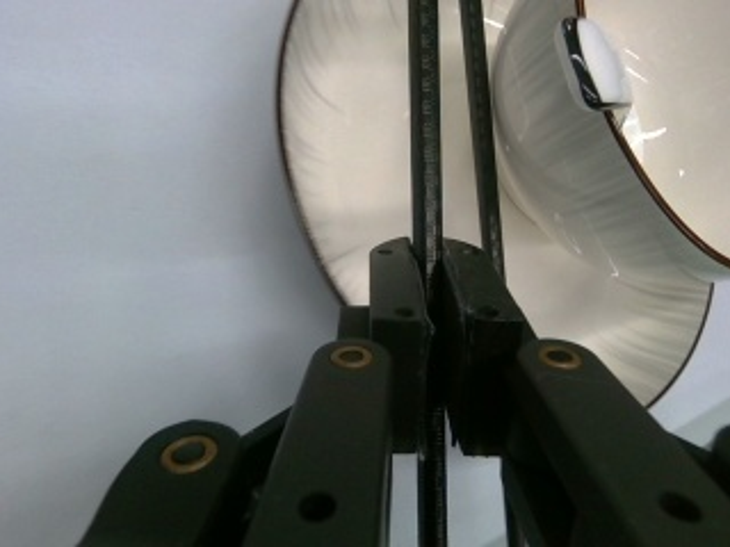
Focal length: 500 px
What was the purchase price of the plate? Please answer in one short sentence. The price of the plate cannot be determined from this photo.
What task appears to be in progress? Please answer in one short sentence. The gripper appears to be picking up or placing a slender black stick beside the tableware.
Find the distance between point [345, 374] and the camera. (in centimeters) 7.0 cm
Tell me if the plate at [357, 149] is beyond 9.2 cm from the camera. Answer yes or no. yes
Is the bowl at [692, 149] more in the foreground than point [518, 395]? Answer yes or no. no
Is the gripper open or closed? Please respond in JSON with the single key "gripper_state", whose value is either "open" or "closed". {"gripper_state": "closed"}
Between point [112, 174] and point [457, 144], which is at greater depth? point [457, 144]
